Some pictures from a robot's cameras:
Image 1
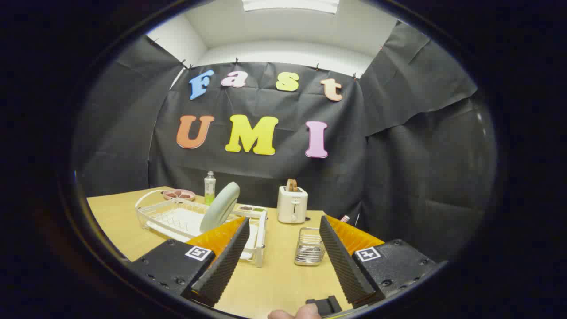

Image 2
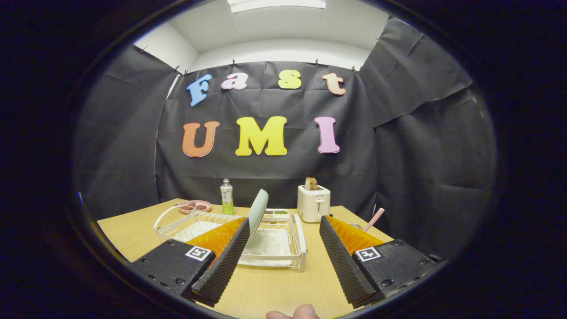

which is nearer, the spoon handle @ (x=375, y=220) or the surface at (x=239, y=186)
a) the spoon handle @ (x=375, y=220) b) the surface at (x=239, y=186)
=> a
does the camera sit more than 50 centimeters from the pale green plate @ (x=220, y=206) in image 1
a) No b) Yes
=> a
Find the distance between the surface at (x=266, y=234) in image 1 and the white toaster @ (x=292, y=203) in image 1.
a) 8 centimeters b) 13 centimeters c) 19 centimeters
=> c
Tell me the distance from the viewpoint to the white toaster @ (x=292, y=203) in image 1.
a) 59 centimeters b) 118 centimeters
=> a
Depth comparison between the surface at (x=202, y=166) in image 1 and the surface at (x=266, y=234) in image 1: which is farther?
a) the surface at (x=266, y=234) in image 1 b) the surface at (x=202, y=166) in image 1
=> b
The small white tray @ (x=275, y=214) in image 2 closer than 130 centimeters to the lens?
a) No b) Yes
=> b
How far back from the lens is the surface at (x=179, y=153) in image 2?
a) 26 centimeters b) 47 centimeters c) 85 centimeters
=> c
